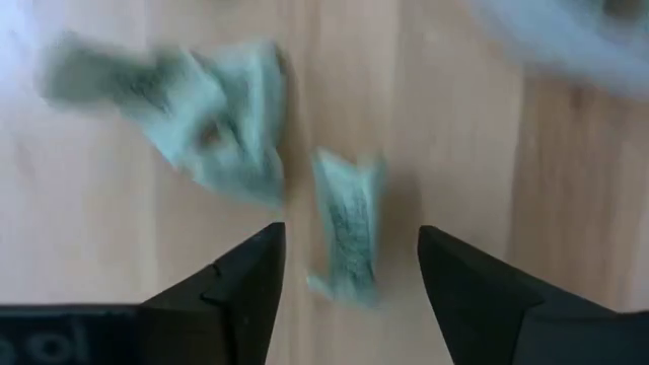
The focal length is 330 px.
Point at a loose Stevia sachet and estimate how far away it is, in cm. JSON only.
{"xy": [348, 238], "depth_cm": 12.1}
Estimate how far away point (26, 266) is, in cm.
14.3
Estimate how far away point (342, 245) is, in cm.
12.1
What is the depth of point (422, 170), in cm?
12.2
